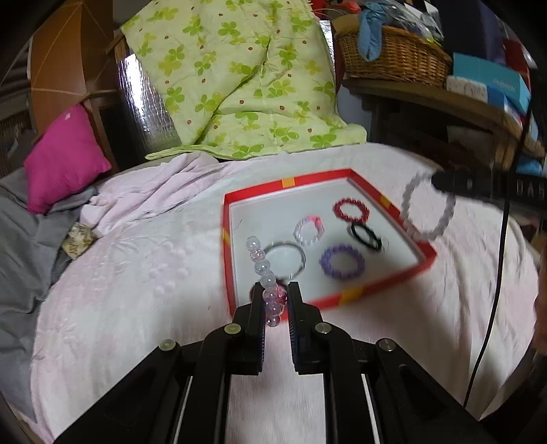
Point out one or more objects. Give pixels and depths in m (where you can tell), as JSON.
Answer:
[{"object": "wicker basket", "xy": [393, 58]}, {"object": "red bead bracelet", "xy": [351, 209]}, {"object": "pale pink blanket", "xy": [137, 280], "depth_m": 0.289}, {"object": "red tray", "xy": [226, 260], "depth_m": 0.267}, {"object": "black band", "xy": [366, 236]}, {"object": "magenta pillow", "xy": [65, 157]}]

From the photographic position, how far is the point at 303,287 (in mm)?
243

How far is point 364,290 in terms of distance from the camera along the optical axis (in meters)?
0.207

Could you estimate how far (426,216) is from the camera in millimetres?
319

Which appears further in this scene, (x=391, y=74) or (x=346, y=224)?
(x=391, y=74)

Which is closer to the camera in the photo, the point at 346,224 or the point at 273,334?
the point at 273,334

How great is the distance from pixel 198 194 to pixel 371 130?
40.33 inches

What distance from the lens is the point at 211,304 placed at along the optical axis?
9.83 inches

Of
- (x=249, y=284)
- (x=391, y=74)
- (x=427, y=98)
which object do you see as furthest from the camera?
(x=391, y=74)

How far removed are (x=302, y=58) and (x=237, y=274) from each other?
3.087 ft

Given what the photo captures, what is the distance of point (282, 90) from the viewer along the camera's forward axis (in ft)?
2.402

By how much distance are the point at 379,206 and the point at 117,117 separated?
1.111 m

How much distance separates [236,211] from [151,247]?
0.177 m

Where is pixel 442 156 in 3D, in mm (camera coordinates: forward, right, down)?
(644, 737, -338)

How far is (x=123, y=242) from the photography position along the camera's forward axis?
39.0 cm

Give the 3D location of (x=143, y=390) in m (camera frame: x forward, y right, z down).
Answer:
(0.045, -0.043, 0.052)

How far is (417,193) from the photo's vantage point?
376 millimetres

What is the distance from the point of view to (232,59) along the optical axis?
1.997ft
